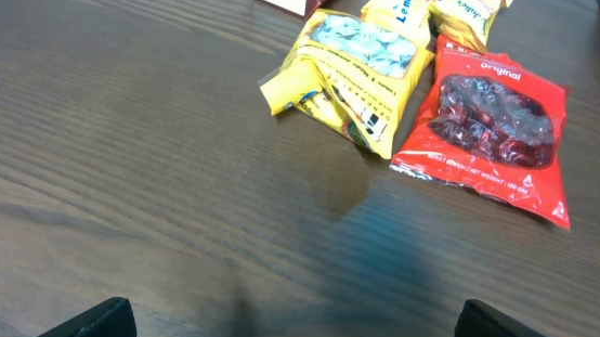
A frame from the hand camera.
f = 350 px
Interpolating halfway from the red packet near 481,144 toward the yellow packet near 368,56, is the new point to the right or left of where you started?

left

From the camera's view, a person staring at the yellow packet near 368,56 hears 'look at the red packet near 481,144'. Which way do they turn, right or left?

right

